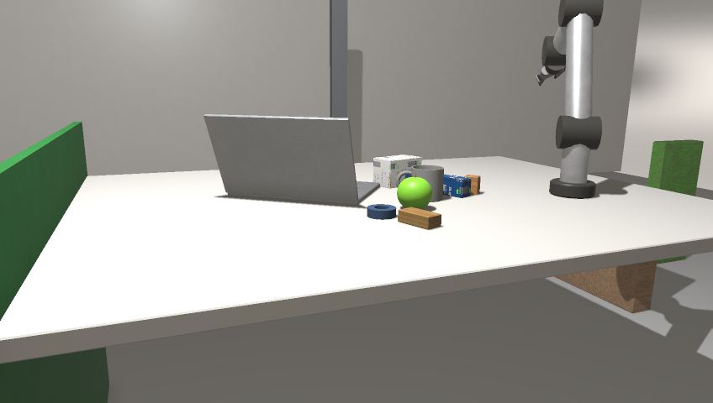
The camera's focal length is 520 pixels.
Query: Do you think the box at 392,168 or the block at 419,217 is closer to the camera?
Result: The block, it seems.
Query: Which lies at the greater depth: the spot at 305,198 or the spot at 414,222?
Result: The spot at 305,198 is further away.
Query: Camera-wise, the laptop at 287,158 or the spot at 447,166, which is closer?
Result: The laptop at 287,158 is nearer the lens.
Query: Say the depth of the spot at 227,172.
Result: I'd estimate 4.1 feet.
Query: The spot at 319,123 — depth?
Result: I'd estimate 3.6 feet.
